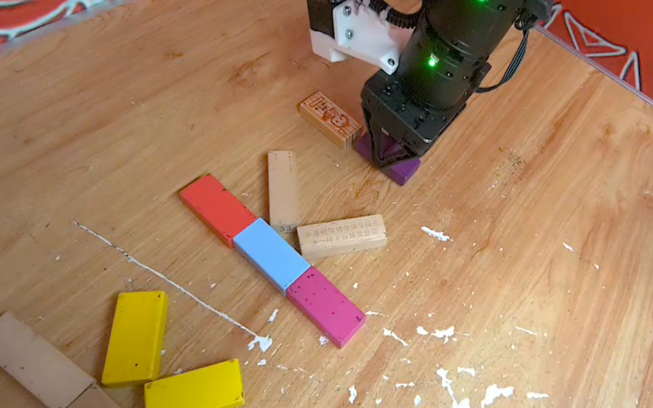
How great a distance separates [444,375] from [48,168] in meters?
0.36

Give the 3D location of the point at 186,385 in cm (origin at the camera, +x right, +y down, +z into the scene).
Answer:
(-8.9, 11.4, 31.2)

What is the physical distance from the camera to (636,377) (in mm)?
327

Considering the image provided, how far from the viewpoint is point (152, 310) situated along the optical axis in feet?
1.11

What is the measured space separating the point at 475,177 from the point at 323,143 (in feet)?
0.53

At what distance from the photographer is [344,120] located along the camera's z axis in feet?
1.46

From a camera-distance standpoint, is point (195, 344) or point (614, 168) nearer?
point (195, 344)

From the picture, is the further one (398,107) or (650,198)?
(650,198)

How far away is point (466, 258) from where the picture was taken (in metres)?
0.38

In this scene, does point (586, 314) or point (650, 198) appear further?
point (650, 198)

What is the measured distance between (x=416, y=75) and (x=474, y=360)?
220 mm

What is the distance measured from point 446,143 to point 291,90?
175mm

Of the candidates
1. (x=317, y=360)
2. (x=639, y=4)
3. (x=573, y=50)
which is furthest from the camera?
(x=573, y=50)

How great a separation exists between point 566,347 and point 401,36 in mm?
286

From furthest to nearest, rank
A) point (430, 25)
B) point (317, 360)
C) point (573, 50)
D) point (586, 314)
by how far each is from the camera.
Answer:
point (573, 50) > point (586, 314) > point (317, 360) > point (430, 25)

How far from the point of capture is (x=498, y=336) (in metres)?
0.34

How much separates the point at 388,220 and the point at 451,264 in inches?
2.77

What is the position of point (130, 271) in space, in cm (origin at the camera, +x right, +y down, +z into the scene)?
(-14.3, 4.9, 36.8)

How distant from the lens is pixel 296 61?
505 millimetres

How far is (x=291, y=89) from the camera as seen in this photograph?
48.3cm

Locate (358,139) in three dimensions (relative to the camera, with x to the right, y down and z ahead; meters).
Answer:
(0.037, -0.062, 0.445)

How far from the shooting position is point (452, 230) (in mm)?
400

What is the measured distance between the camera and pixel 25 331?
330 millimetres
